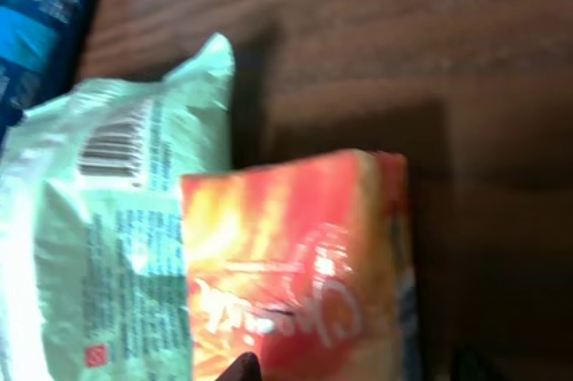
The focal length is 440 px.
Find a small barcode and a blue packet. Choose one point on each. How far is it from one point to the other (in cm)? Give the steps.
Small barcode: pixel (112, 154), depth ~ 10.6 cm
Blue packet: pixel (11, 50), depth ~ 15.4 cm
Difference in the image plane ~ 7.6 cm
Depth difference = 15.4 - 10.6 = 4.8 cm
Distance = sqrt(difference in the image plane**2 + depth difference**2) = sqrt(7.6**2 + 4.8**2) = 9.0 cm
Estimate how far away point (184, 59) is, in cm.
14.4
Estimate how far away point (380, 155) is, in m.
0.088
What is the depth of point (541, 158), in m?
0.092
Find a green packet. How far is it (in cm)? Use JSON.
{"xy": [85, 273], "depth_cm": 10.7}
